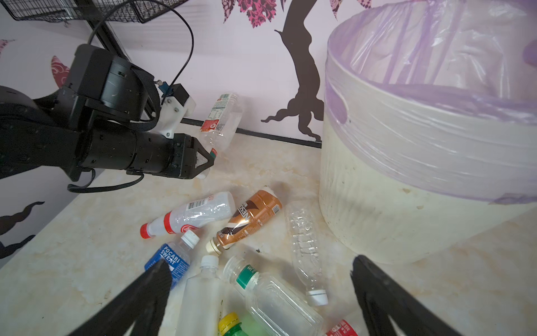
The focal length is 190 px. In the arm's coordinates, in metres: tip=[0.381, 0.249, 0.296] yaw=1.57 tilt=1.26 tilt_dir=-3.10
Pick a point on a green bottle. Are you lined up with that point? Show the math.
Green bottle: pixel (230, 323)
Going straight down, the gripper lands at: (285, 330)
Offset right in the picture ≈ -0.077 m
Offset up in the picture ≈ 0.005 m
Picture right, in the arm's axes = (cos(yaw), sin(yaw)) = (cos(1.57), sin(1.57)) = (0.001, 1.000)
Picture up, in the arm's axes = (-sin(yaw), cos(yaw)) = (-1.000, 0.001)
Move = offset right × picture right + offset up × picture up = -0.077 × (0.001, 1.000) + 0.005 × (-1.000, 0.001) = (-0.005, -0.077) m
New position = tip + move = (0.381, 0.249) + (-0.005, -0.077) = (0.376, 0.172) m
Distance to move = √((-0.005)² + (-0.077)²) = 0.077 m
Lined up (within 0.02 m)? 0.077 ≥ 0.02, so no
